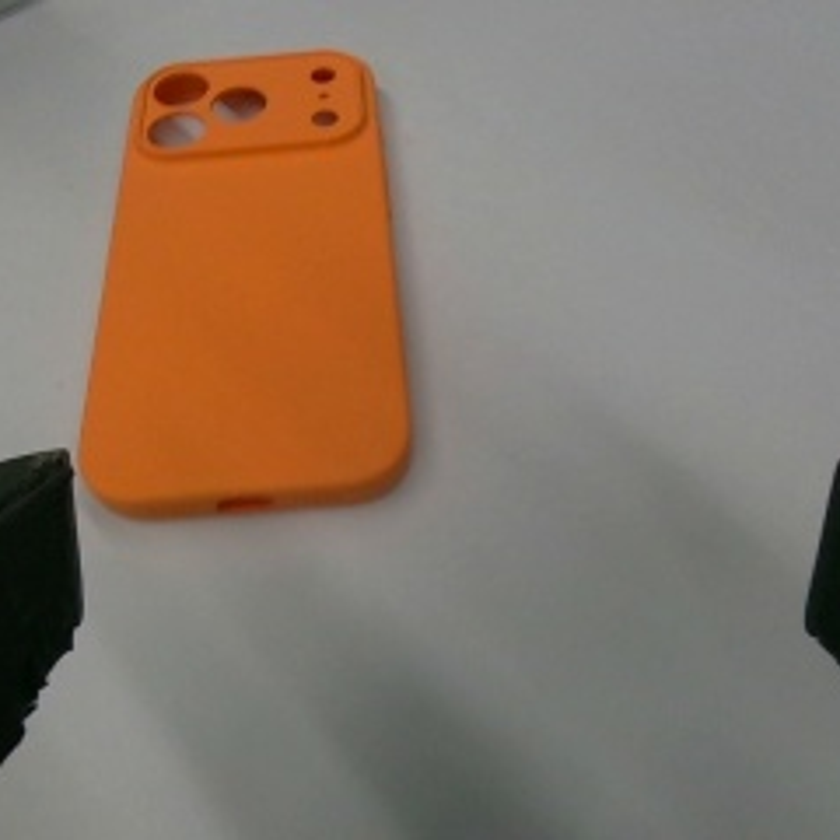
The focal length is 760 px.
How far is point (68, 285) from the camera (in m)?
0.213
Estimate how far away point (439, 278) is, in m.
0.205
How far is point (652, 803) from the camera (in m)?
0.138
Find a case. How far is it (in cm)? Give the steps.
Pixel: (250, 292)
Edges: (102, 294), (395, 270)
Size in pixels = sqrt((395 - 102)^2 + (294 - 270)^2) = 294 px
True size: about 7.5 cm
Distance = focal length * true size / size in pixels = 760 * 7.5 / 294 = 19.4 cm
